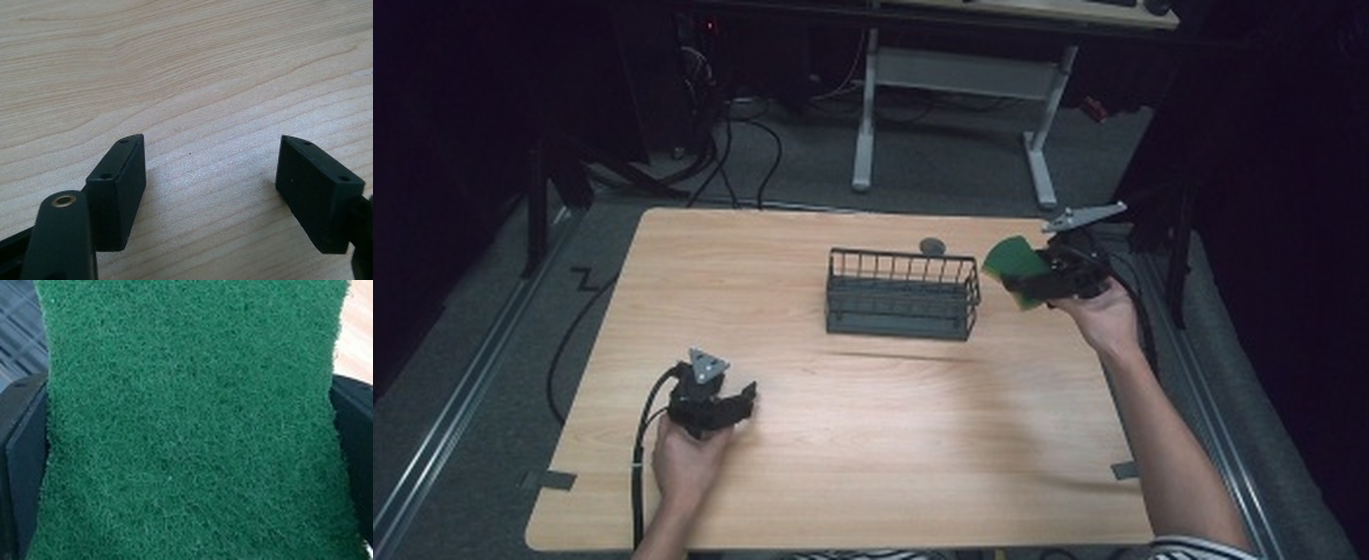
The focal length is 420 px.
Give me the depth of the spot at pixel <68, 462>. ~8.2 cm
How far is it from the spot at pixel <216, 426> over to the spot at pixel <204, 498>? ~1.4 cm
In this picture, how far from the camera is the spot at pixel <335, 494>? ~8.5 cm
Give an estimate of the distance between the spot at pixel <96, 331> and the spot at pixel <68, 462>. ~2.6 cm
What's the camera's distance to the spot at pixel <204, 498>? ~8.0 cm
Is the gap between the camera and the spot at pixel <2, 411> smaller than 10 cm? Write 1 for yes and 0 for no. 1
